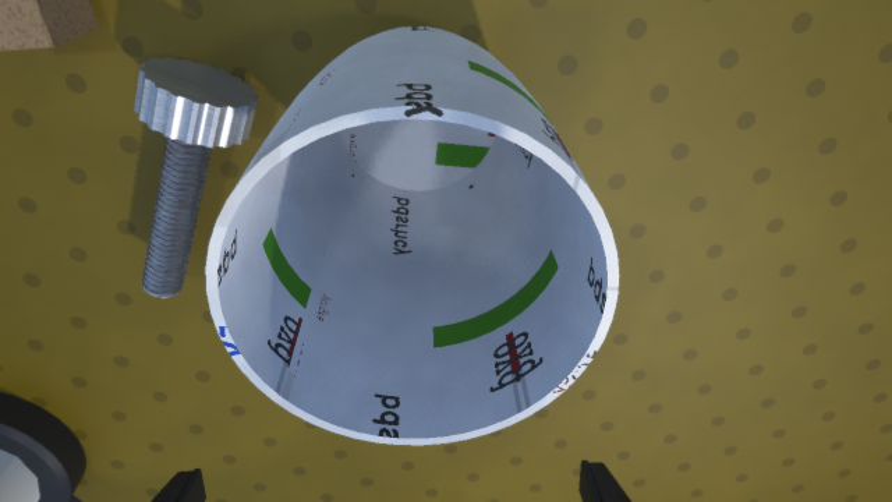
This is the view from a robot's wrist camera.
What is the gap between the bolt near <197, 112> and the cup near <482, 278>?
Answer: 2.1 cm
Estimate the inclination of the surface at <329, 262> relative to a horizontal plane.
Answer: 86 deg
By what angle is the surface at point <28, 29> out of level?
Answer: 0 deg
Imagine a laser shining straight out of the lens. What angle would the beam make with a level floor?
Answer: 59 deg
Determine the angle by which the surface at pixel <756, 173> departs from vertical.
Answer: 90 deg
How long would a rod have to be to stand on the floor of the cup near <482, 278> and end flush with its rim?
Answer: 12.1 cm
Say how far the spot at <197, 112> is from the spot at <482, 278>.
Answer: 10.7 cm
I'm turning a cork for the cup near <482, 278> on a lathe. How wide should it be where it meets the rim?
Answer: 8.2 cm
